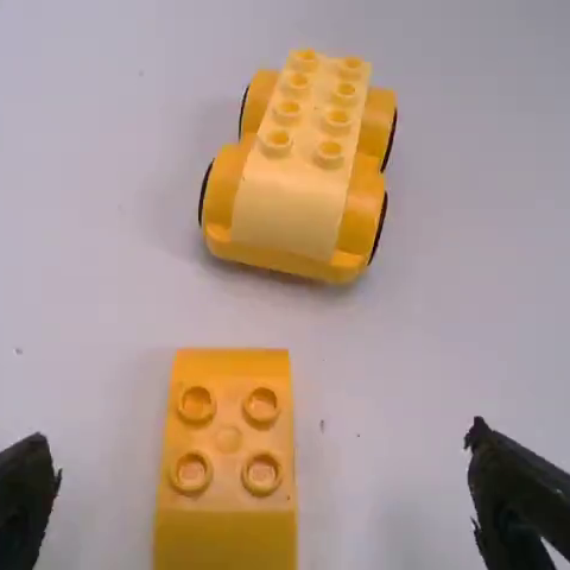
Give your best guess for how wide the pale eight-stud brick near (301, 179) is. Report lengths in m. 0.031 m.
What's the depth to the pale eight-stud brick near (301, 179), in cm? 14.0 cm.
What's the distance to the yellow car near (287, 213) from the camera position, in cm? 13.9 cm.
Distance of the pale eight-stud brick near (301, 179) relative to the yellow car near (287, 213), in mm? 11 mm.
